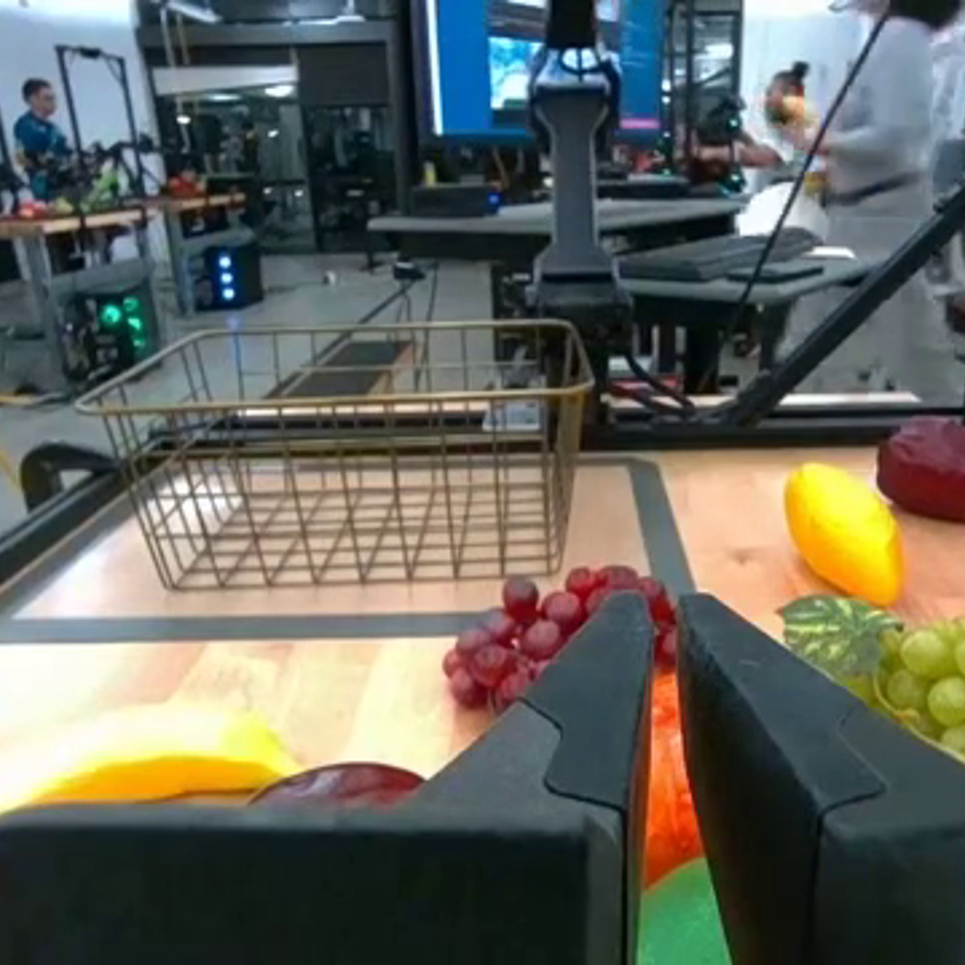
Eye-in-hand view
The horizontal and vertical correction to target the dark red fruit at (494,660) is 4.7 cm left and 14.7 cm down.
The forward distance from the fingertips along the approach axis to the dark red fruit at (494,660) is 24.0 cm.
